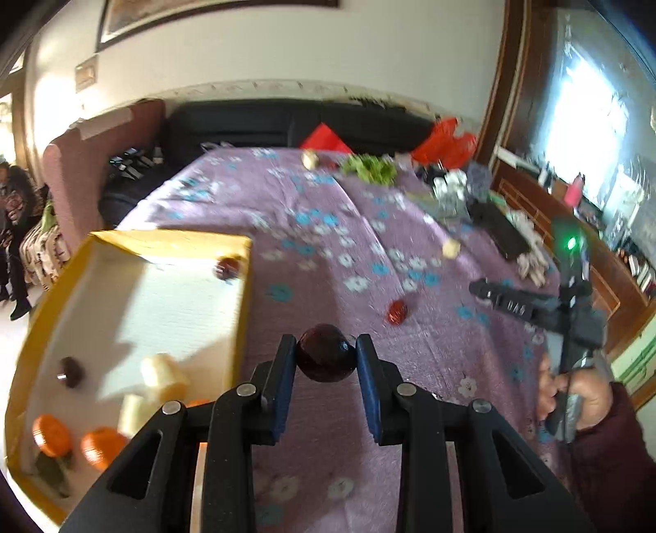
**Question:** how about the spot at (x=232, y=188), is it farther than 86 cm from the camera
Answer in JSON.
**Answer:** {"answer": false}

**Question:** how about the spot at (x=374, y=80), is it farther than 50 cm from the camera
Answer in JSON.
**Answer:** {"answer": true}

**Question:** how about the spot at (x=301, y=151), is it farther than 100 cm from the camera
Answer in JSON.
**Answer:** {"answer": false}

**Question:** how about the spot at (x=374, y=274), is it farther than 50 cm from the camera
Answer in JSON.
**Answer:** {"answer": false}

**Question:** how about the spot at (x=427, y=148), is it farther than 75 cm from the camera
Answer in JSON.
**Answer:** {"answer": true}

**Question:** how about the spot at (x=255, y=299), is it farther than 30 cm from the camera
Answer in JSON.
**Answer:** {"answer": false}

